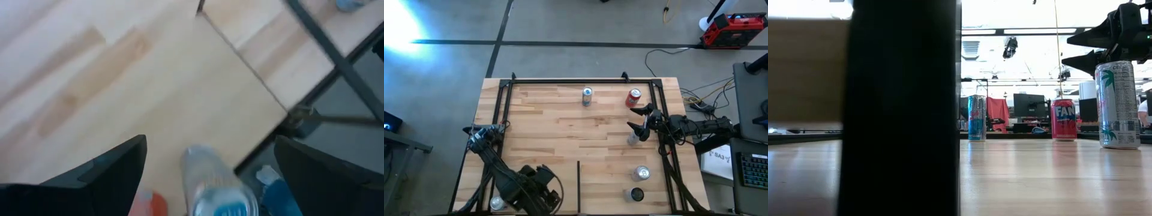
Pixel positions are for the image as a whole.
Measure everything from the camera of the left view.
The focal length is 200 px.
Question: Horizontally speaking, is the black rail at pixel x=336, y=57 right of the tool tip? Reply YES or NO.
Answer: YES.

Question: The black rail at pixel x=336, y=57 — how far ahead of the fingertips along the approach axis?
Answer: Around 59 millimeters forward.

